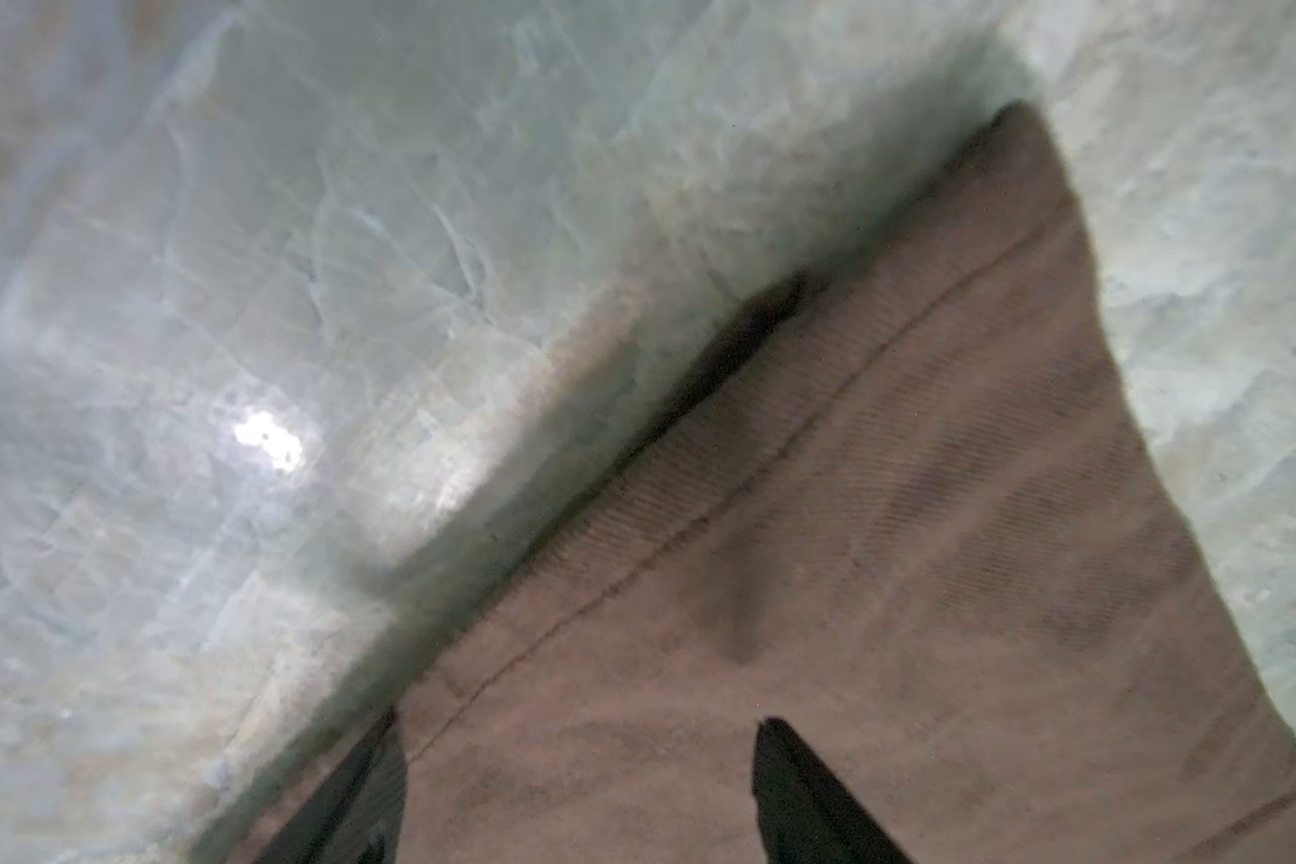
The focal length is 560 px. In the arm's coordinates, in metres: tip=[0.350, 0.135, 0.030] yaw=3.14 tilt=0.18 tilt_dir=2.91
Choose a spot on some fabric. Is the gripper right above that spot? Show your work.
Fabric: pixel (893, 556)
Spot straight below the gripper: (556, 654)
Gap right in the picture ≈ 0.068 m
Gap up in the picture ≈ 0.013 m
Picture right, in the arm's axes = (cos(yaw), sin(yaw)) = (cos(3.14), sin(3.14)) = (-1.000, 0.002)
Picture up, in the arm's axes = (-sin(yaw), cos(yaw)) = (-0.002, -1.000)
Move = gap right * picture right + gap up * picture up = 0.068 * (-1.000, 0.002) + 0.013 * (-0.002, -1.000) = (-0.068, -0.013) m
Goal = tip + move = (0.350, 0.135) + (-0.068, -0.013) = (0.282, 0.122) m
Length of the move = sqrt((-0.068)^2 + (-0.013)^2) = 0.069 m
Lined up (within 0.02 m)? 0.069 >= 0.02, so no
